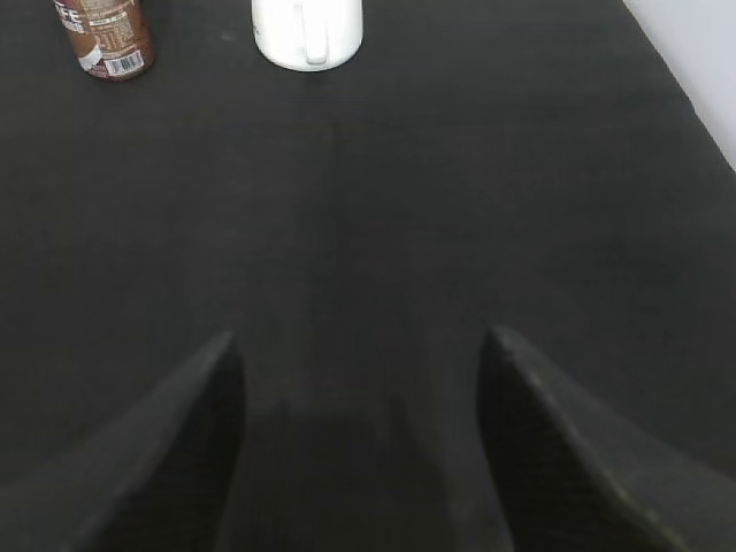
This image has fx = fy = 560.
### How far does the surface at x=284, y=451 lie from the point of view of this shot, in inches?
Approx. 9.4 in.

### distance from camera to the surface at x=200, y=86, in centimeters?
Approx. 38.6 cm.

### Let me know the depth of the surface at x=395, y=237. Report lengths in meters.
Approx. 0.309 m.

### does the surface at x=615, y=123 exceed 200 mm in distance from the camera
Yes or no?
Yes.

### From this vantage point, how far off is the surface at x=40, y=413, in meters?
Approx. 0.248 m.

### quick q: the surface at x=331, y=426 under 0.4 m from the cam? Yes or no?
Yes.

